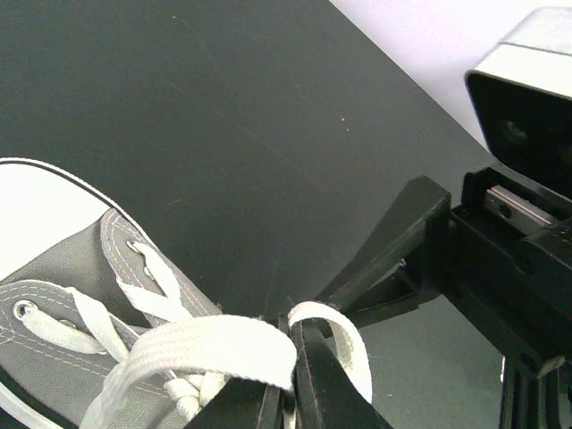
Input: Depth to the spot at pixel (271, 332), please. (Unit: centimetres) A rough figure will do.
Output: 8 centimetres
Input: closer one? the spot at pixel (82, 318) / the spot at pixel (144, 248)
Output: The spot at pixel (82, 318)
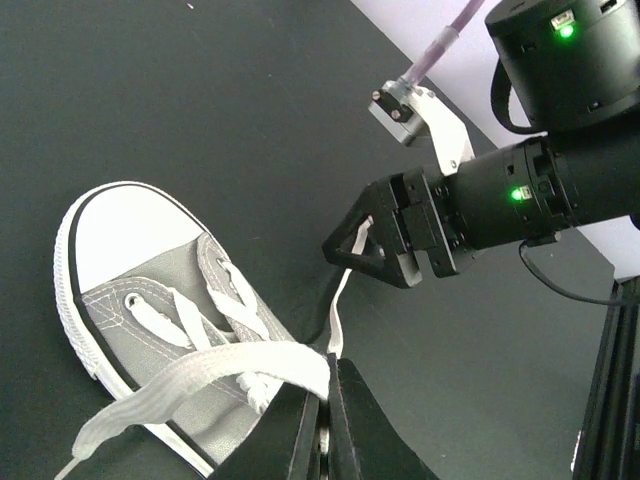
Input: Depth to the spot at pixel (312, 188), please. (Unit: centimetres) A rough figure will do.
Output: 35 centimetres
Input: closer one? the spot at pixel (32, 369) / the spot at pixel (258, 352)
Output: The spot at pixel (258, 352)
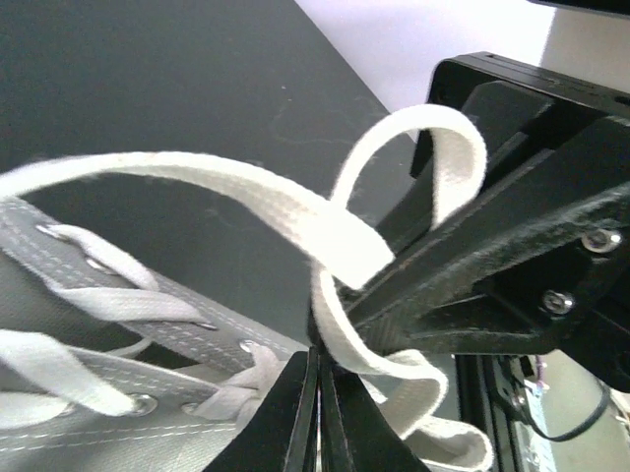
Input: Depth to the spot at pixel (424, 245), please. (Unit: centimetres) A rough figure will do.
Output: 8 centimetres
Input: closer one? the spot at pixel (27, 290) / the spot at pixel (313, 21)
Output: The spot at pixel (27, 290)
